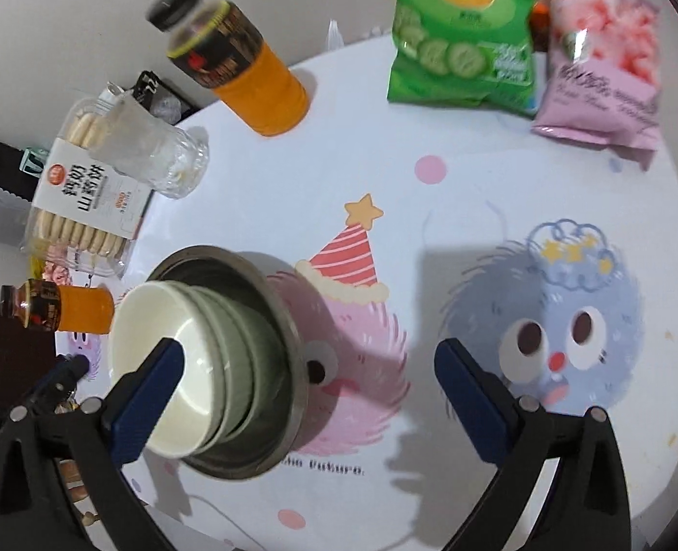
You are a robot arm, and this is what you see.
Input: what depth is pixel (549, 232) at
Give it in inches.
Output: approx. 6.9 inches
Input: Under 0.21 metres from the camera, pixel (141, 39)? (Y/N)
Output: N
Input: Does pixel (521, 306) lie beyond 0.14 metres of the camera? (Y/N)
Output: Y
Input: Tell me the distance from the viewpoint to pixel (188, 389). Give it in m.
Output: approx. 0.200 metres
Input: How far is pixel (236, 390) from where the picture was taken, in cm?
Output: approx. 14.8 centimetres
